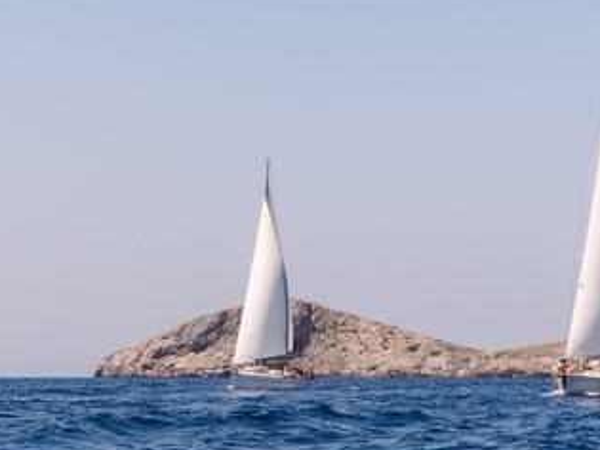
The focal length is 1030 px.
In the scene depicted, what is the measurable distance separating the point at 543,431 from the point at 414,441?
7075mm

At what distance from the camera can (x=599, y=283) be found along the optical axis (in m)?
72.5

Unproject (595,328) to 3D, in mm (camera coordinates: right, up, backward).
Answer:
(20499, -7275, -72952)

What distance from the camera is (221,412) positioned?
57009 mm

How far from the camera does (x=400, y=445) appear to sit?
114 ft

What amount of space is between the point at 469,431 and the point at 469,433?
4.03 feet

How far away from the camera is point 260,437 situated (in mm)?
38043

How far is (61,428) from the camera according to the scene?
136ft

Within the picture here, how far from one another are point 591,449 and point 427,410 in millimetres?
29729

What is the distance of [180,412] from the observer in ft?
188

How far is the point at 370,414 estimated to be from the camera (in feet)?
183

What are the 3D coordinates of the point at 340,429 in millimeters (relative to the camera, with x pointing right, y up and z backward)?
(1600, -8359, -41954)

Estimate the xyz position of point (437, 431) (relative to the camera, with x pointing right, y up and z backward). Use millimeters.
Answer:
(5516, -8387, -41942)

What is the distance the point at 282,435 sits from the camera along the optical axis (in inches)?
1540

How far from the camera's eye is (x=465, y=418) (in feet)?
174
